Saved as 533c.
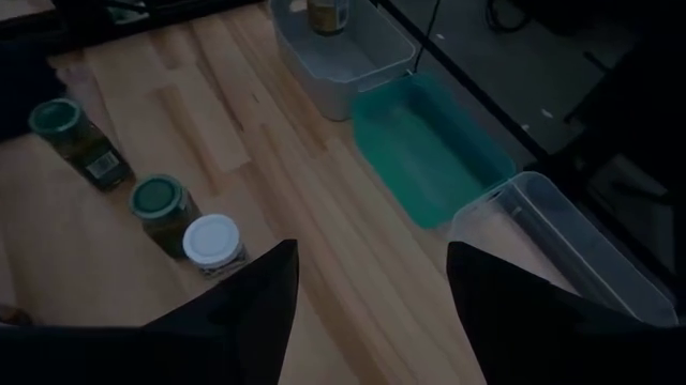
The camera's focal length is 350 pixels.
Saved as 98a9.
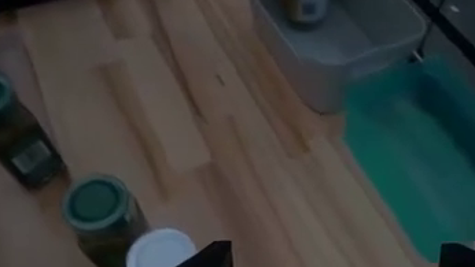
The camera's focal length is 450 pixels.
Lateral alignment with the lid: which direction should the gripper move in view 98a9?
Left
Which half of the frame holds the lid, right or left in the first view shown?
Left
